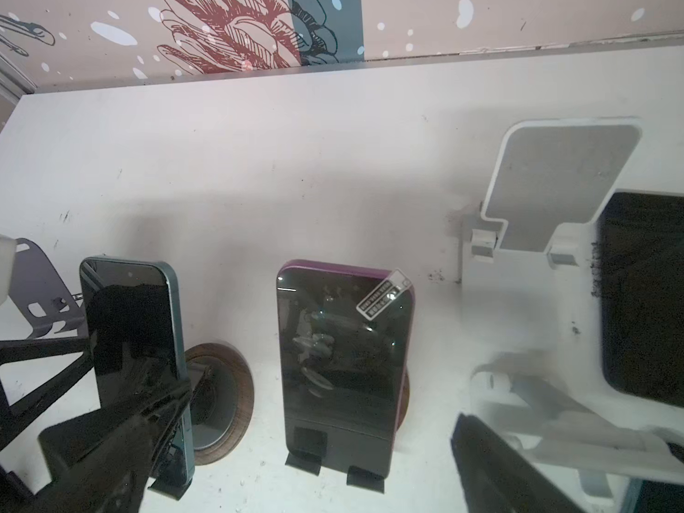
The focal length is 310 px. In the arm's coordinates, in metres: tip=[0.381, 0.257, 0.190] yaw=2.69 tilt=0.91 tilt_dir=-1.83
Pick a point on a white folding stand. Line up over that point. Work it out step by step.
White folding stand: pixel (559, 183)
Spot straight below the gripper: (343, 417)
Error right in the picture ≈ 0.139 m
Error up in the picture ≈ 0.119 m
Picture right, in the arm's axes = (cos(yaw), sin(yaw)) = (cos(2.69), sin(2.69)) = (-0.900, 0.436)
Picture up, in the arm's axes = (-sin(yaw), cos(yaw)) = (-0.436, -0.900)
Move = error right × picture right + error up × picture up = 0.139 × (-0.900, 0.436) + 0.119 × (-0.436, -0.900) = (-0.177, -0.046) m
Goal = tip + move = (0.381, 0.257) + (-0.177, -0.046) = (0.204, 0.211) m
Length of the move = √((-0.177)² + (-0.046)²) = 0.183 m
Lined up to begin with (within 0.02 m)? 0.183 ≥ 0.02, so no
